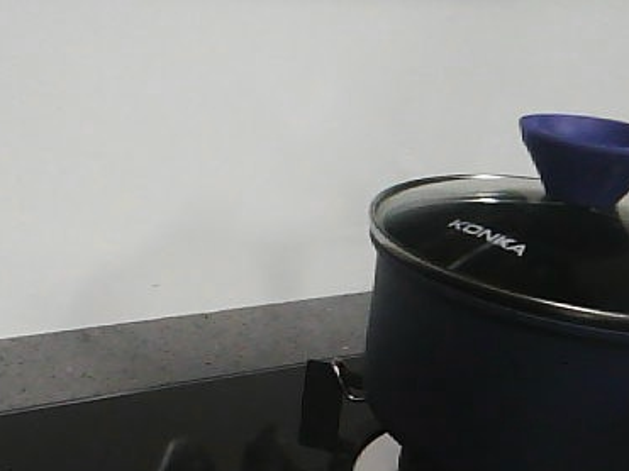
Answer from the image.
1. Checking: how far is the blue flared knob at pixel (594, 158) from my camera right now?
0.341 metres
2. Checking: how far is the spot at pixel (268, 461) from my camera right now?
0.097 metres
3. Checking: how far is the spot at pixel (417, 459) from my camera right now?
0.344 metres
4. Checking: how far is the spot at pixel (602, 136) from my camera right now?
0.365 metres
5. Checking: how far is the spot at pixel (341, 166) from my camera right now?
0.625 metres
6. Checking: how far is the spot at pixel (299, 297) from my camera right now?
0.642 metres
